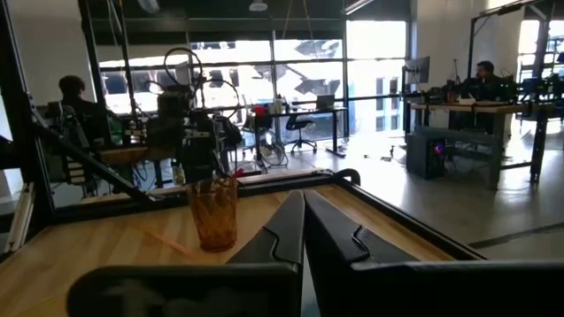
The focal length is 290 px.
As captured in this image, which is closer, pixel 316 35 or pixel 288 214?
pixel 288 214

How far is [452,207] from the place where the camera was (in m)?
2.423

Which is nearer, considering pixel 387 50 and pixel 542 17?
pixel 542 17

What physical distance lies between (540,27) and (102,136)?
4.413 m

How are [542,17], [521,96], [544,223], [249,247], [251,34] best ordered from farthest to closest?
[251,34] → [542,17] → [521,96] → [544,223] → [249,247]

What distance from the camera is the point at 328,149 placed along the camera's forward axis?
455.3cm

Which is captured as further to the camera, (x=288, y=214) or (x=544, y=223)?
(x=544, y=223)

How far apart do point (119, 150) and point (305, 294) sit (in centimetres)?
151.9

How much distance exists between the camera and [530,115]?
2.885m

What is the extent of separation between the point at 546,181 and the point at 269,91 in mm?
3506

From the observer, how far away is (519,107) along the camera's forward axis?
2556mm

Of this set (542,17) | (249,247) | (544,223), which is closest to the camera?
(249,247)

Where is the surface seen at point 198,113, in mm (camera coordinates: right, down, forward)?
(-173, -93, 601)

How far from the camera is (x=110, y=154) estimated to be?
1535mm

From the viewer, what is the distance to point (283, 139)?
171.37 inches

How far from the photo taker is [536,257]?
5.567 feet

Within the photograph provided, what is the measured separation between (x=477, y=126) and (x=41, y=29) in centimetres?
486.2

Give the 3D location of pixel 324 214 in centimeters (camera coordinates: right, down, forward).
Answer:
(1.2, 1.6, 8.5)

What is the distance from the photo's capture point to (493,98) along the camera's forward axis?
2983 mm

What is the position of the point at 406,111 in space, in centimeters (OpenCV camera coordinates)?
(168.7, -64.2, 390.6)

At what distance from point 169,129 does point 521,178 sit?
11.943 ft

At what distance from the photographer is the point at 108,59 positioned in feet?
11.626

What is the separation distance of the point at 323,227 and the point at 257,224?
0.528 metres
